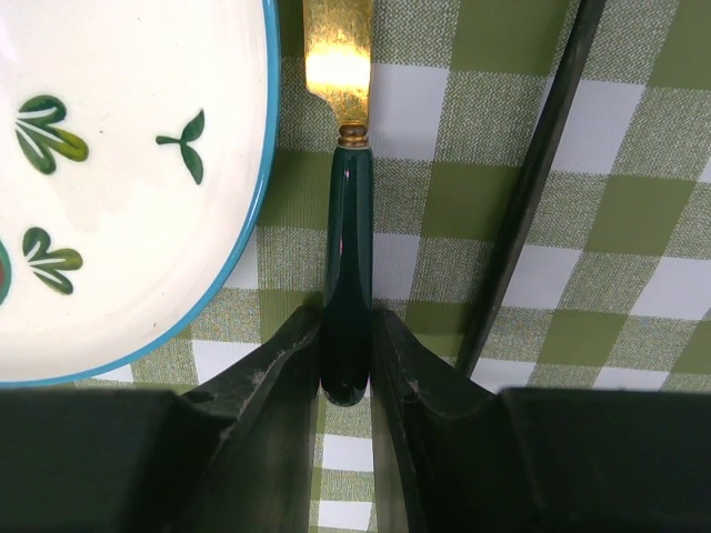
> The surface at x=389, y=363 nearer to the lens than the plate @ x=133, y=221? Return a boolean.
true
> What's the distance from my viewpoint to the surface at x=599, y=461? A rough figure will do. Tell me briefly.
About 30 millimeters.
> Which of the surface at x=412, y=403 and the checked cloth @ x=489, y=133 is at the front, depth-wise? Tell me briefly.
The surface at x=412, y=403, by the look of it.
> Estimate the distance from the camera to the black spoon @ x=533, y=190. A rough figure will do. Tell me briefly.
118 millimeters.
